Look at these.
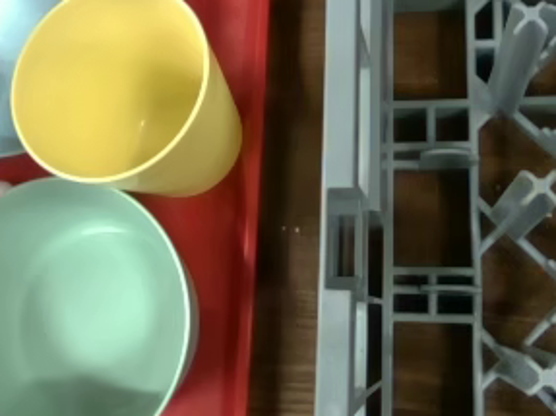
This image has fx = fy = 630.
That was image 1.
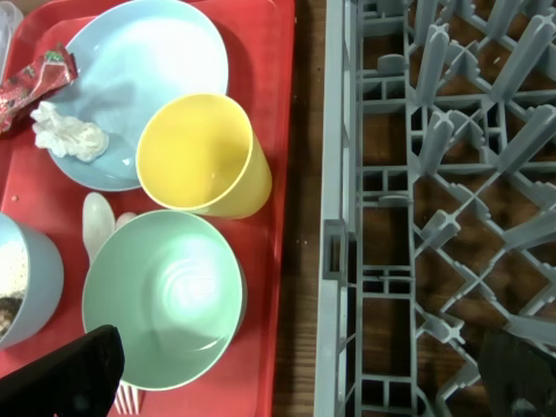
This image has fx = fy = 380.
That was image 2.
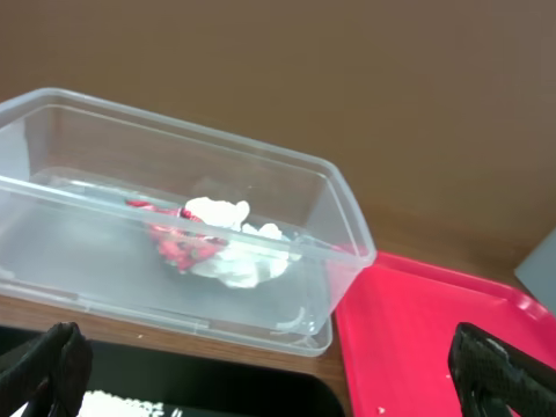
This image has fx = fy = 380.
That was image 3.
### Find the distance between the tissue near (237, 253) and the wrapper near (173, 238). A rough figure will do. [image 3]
roughly 0.04 m

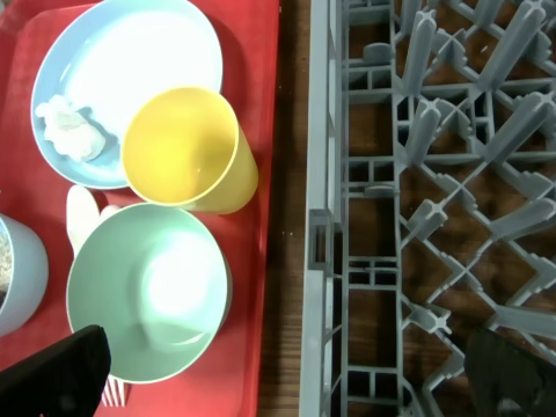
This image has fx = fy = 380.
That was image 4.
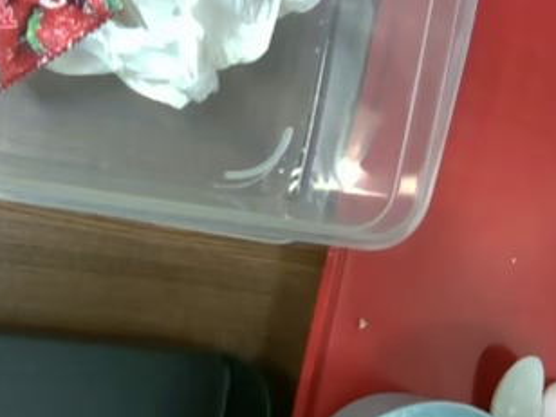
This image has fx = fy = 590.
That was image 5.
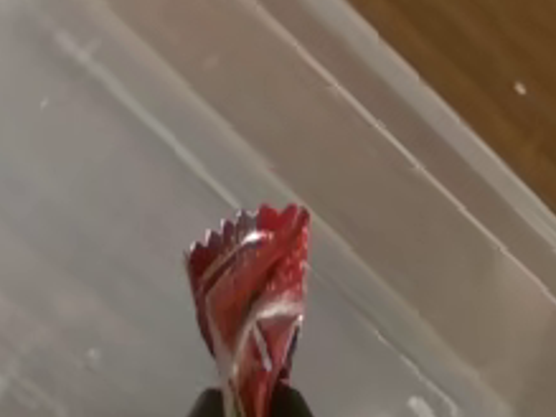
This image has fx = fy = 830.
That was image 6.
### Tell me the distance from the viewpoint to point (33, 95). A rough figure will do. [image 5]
Roughly 0.25 m.

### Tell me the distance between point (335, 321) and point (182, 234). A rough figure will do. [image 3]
Looks like 0.18 m.

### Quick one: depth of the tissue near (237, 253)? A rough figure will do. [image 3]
0.26 m.

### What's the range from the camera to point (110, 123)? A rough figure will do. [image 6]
It's 0.23 m away.

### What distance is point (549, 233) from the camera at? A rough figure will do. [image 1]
Looks like 0.26 m.

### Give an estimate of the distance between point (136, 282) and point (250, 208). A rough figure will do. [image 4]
About 0.11 m.

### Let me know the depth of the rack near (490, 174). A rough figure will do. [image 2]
Roughly 0.26 m from the viewpoint.

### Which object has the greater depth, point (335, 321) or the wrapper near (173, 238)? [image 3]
Point (335, 321) is the farther one.

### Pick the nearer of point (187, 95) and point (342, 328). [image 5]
Looks like point (187, 95).

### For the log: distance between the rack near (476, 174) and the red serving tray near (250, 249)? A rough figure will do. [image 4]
roughly 0.17 m

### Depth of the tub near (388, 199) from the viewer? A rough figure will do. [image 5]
Its depth is about 0.19 m.

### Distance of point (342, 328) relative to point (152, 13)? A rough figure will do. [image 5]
It's about 0.17 m.

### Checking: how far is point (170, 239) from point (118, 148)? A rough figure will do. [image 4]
About 0.10 m apart.

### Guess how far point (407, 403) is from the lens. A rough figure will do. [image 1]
It's roughly 0.26 m from the lens.

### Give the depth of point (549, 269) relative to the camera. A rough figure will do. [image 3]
It's 0.52 m away.

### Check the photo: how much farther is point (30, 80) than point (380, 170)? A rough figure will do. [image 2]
Around 0.08 m, I think.

